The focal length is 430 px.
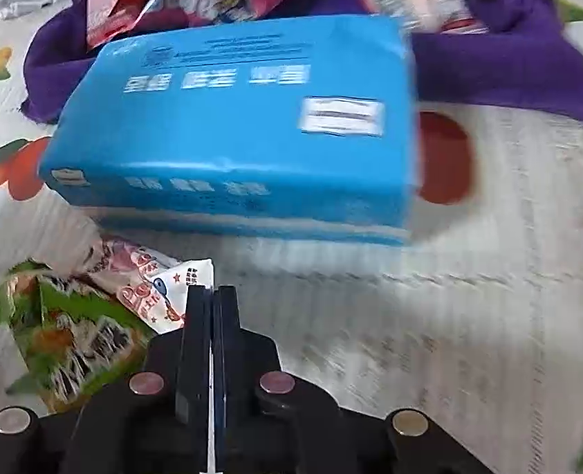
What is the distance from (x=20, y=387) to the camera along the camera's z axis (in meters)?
0.167

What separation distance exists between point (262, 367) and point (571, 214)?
16.0cm

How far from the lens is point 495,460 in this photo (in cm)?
12.9

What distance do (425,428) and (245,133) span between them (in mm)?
109

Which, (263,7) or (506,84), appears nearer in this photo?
(506,84)

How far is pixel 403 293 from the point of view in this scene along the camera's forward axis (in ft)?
0.552

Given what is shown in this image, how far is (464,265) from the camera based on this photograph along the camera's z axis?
0.168m

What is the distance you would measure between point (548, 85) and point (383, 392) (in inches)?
6.52

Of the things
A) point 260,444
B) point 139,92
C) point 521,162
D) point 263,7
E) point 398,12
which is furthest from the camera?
point 263,7

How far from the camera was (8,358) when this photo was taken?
0.176 metres

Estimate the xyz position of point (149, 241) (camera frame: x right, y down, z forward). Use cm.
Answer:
(-6.8, 0.3, 19.9)

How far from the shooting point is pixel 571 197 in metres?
0.170

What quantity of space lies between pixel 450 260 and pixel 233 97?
10.9 centimetres

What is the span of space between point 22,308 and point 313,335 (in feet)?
0.364

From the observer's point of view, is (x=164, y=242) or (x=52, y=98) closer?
(x=164, y=242)

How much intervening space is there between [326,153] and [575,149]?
5.64 inches

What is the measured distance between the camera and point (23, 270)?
0.138 meters

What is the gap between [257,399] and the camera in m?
0.080

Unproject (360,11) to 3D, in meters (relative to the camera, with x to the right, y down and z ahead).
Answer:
(0.050, -0.141, 0.244)

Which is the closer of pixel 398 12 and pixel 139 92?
pixel 139 92

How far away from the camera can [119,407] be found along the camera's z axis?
0.227ft

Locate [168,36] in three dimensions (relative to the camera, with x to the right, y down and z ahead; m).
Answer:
(-0.055, -0.093, 0.177)

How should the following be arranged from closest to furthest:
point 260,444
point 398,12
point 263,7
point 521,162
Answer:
point 260,444 → point 521,162 → point 398,12 → point 263,7
